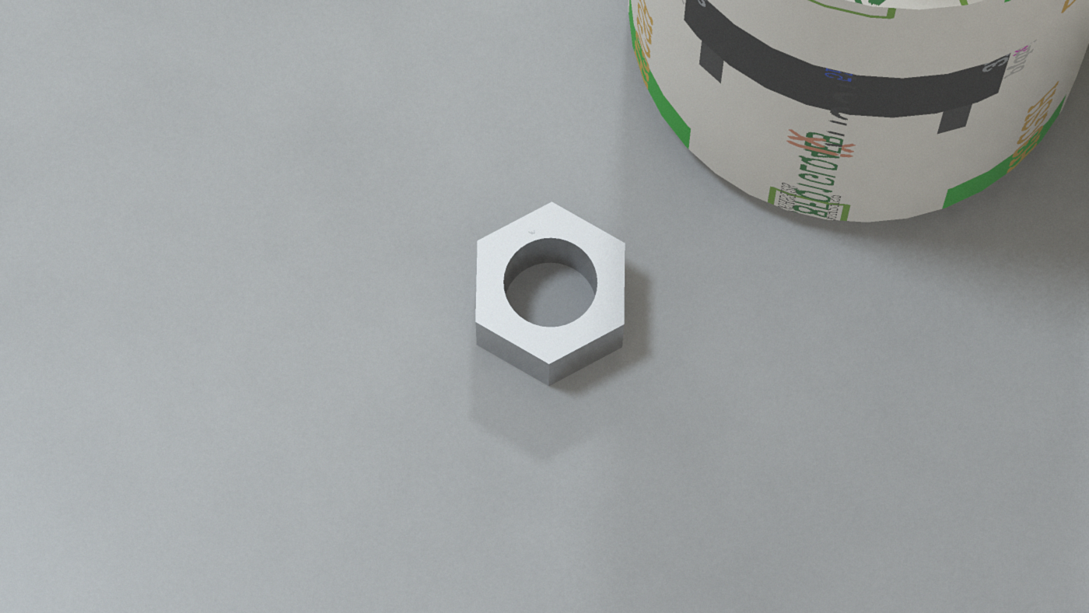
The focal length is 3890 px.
- range to the nut at x=558, y=246: 0.680 meters
- camera range to point x=497, y=271: 0.674 meters
- direct distance the nut at x=558, y=246–point x=794, y=187: 0.043 meters
- camera range to point x=866, y=106: 0.632 meters
